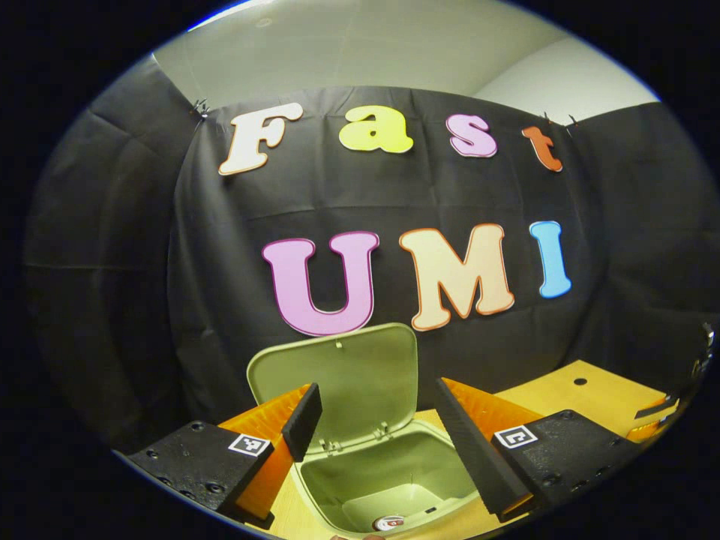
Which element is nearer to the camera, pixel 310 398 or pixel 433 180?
pixel 310 398

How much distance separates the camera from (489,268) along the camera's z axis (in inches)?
24.40

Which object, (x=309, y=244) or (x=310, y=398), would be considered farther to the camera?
(x=309, y=244)

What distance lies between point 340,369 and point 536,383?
833 mm

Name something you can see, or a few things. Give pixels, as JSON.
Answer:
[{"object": "green bin", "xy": [385, 480]}, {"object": "pop can", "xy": [389, 523]}]

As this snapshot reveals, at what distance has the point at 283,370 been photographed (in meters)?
0.19

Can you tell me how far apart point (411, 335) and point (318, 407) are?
0.14m

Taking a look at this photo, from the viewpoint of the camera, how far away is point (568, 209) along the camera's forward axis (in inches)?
25.06

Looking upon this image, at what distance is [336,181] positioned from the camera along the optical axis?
0.60 m

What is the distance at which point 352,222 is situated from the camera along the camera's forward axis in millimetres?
596

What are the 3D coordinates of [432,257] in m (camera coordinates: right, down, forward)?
(0.192, -0.038, 0.610)

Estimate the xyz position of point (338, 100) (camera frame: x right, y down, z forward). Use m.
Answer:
(-0.085, -0.668, 0.621)

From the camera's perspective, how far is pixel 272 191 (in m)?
0.58

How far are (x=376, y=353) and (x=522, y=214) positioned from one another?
722mm

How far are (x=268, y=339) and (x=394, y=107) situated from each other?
3.041ft

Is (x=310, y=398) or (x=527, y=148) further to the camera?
(x=527, y=148)

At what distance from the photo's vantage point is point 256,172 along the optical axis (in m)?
0.58

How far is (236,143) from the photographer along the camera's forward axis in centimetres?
57.7
